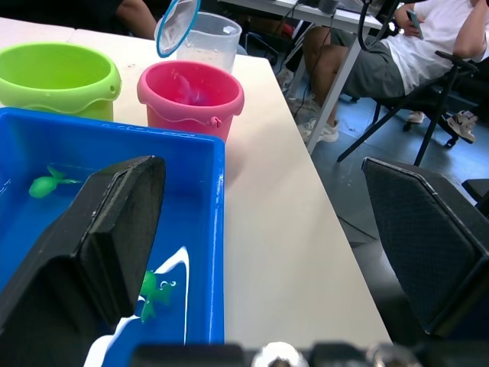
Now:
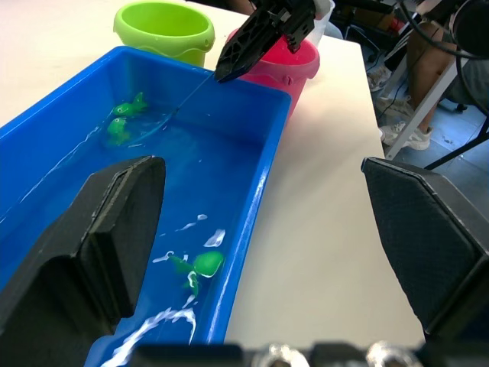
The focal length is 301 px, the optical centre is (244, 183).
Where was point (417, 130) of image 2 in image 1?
[326, 124]
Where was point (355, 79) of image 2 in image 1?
[270, 95]
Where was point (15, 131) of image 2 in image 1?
out of view
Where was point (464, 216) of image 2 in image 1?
on the gripper
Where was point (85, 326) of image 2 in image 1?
on the gripper
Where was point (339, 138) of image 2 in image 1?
[271, 162]
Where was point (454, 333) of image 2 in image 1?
on the gripper
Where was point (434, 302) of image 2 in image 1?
on the gripper
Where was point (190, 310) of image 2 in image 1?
out of view
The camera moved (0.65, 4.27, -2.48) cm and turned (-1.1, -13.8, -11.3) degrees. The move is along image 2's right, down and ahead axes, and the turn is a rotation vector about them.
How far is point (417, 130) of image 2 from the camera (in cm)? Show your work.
Same point in image 1: (326, 124)
Lens distortion: small
Corrected for the turn = (326, 124) rotated by (1.1, 13.8, 11.3) degrees = (423, 138)
Parallax in y = 138 − 130 = 8 px, too small to triangulate
Depth by eye ≈ 127.1 cm
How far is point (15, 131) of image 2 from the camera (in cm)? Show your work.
Same point in image 1: out of view, so can't triangulate
Depth by eye ≈ 21.2 cm
